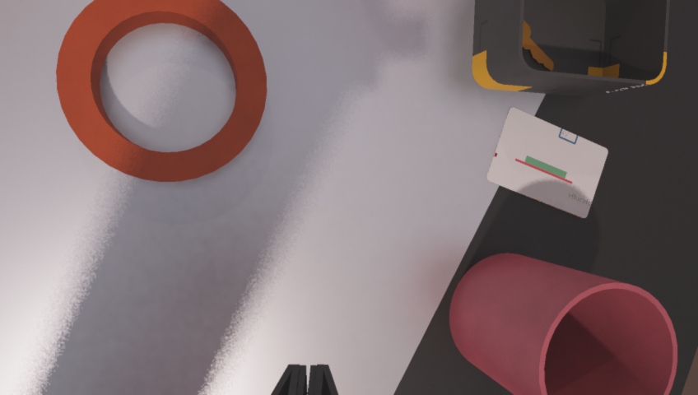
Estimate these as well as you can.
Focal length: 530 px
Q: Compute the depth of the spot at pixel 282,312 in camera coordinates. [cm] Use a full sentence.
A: The estimated depth of the spot at pixel 282,312 from the camera is 33.6 cm.
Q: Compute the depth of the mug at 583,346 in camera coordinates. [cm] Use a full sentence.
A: The estimated depth of the mug at 583,346 from the camera is 35.1 cm.
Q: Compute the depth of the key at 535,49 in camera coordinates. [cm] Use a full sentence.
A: The estimated depth of the key at 535,49 from the camera is 36.5 cm.
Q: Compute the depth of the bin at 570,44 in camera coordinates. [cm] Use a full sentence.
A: The estimated depth of the bin at 570,44 from the camera is 37.6 cm.
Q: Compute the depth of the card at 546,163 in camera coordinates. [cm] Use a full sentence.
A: The estimated depth of the card at 546,163 from the camera is 37.8 cm.
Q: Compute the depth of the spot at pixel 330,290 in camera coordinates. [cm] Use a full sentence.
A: The estimated depth of the spot at pixel 330,290 from the camera is 34.3 cm.
